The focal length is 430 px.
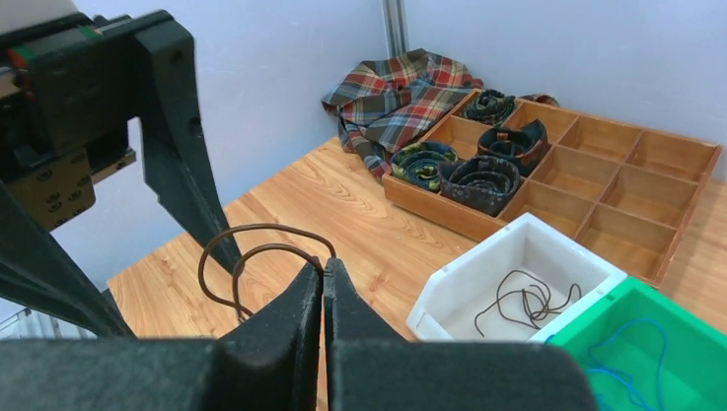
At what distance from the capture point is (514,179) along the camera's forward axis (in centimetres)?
54.5

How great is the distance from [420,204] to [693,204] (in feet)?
1.024

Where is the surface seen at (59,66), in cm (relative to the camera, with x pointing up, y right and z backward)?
(4.8, -10.5, -14.1)

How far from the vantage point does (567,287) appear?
469 millimetres

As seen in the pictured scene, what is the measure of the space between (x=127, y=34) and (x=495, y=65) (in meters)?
0.697

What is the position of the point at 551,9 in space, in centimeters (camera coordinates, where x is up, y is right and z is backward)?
(28.2, 27.0, -62.4)

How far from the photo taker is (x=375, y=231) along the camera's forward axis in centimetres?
62.0

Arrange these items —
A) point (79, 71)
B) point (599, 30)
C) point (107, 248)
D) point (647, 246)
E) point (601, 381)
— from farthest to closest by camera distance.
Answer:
point (107, 248)
point (599, 30)
point (647, 246)
point (601, 381)
point (79, 71)

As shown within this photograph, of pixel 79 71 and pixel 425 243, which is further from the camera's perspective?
pixel 425 243

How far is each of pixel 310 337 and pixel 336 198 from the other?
1.977 ft

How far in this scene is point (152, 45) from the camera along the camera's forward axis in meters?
0.158

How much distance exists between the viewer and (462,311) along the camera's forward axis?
19.37 inches

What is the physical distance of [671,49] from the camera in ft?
1.777

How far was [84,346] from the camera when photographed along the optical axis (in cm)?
3.3

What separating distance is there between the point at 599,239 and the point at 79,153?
0.550 m

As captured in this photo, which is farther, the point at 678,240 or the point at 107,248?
the point at 107,248

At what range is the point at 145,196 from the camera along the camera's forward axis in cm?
67.3

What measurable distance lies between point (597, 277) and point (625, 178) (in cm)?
20.8

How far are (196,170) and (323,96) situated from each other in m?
0.661

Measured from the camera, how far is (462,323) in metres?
0.483

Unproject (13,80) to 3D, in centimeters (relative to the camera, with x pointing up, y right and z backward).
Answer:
(4.2, -11.8, -13.7)

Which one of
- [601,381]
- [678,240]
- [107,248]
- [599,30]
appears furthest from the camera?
[107,248]

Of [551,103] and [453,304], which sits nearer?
[453,304]
